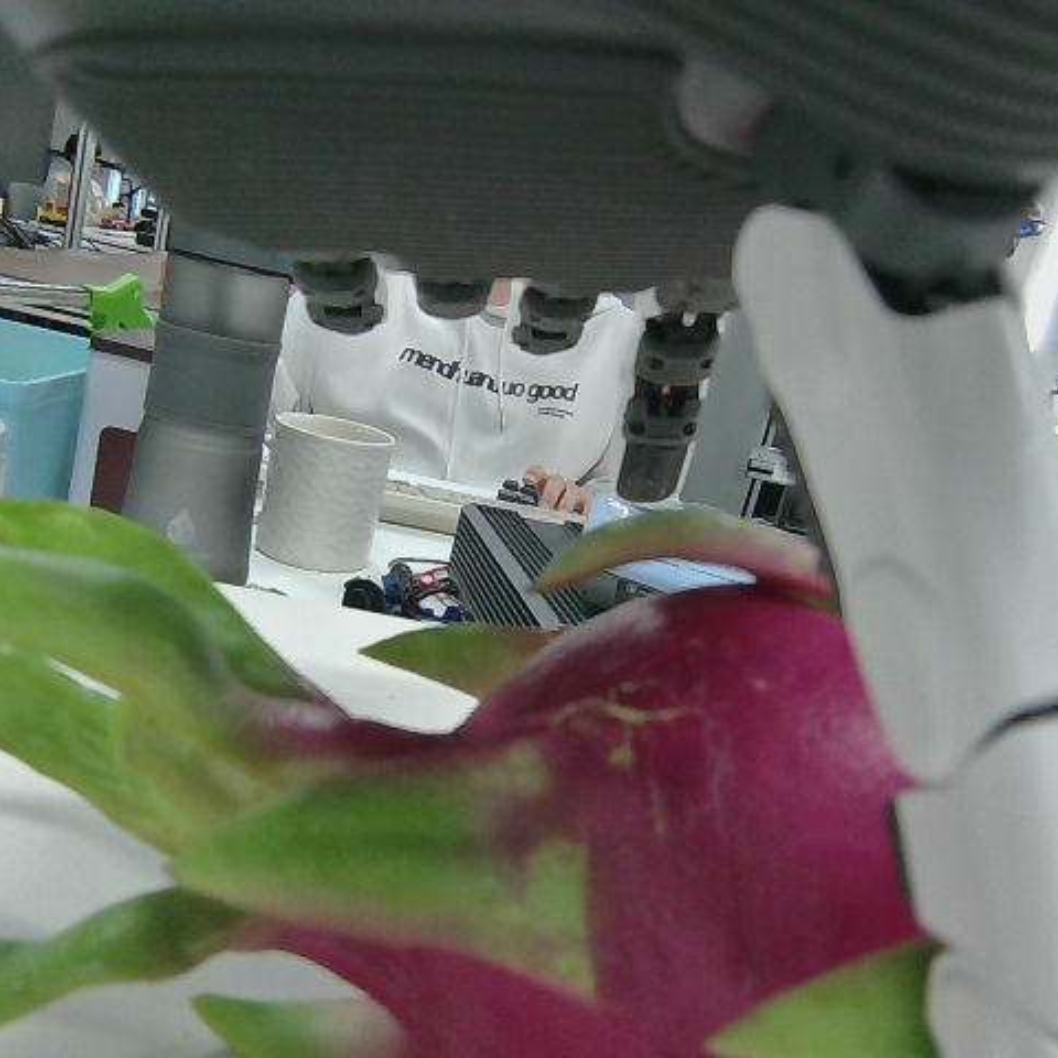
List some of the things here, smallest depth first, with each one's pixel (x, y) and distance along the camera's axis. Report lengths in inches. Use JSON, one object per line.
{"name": "white textured mug", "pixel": [325, 474], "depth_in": 26.7}
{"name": "white keyboard", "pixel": [411, 501], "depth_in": 33.9}

